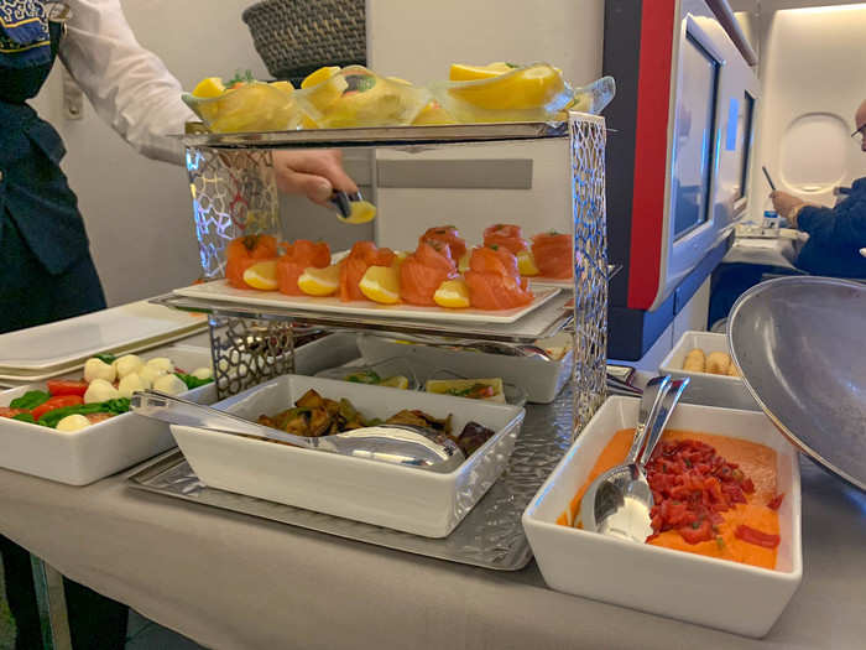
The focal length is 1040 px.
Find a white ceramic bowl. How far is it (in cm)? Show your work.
Location: (354, 474)
Edges: (178, 445), (502, 467)
Apparent span = √((502 − 178)² + (467 − 445)²) = 325 px
Physical span ≈ 25.9 cm
Distance = focal length × physical span ÷ apparent span = 1040 × 25.9 ÷ 325 = 82.9 cm
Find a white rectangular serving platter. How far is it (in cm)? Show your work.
Location: (360, 306)
Edges: (175, 291), (549, 299)
Apparent span = √((549 − 175)² + (299 − 291)²) = 374 px
Physical span ≈ 32.3 cm
Distance = focal length × physical span ÷ apparent span = 1040 × 32.3 ÷ 374 = 89.8 cm
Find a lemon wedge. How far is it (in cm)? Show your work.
Location: (478, 71)
Edges: (448, 74), (516, 66)
Apparent span = √((516 − 448)² + (74 − 66)²) = 68 px
Physical span ≈ 5.5 cm
Distance = focal length × physical span ÷ apparent span = 1040 × 5.5 ÷ 68 = 84.1 cm
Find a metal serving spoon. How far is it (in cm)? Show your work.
Location: (343, 442)
Edges: (130, 405), (464, 457)
Apparent span = √((464 − 130)² + (457 − 405)²) = 338 px
Physical span ≈ 27.3 cm
Distance = focal length × physical span ÷ apparent span = 1040 × 27.3 ÷ 338 = 84.0 cm
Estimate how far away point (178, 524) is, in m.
0.838
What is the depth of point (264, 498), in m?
0.855
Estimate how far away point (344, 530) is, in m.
0.809
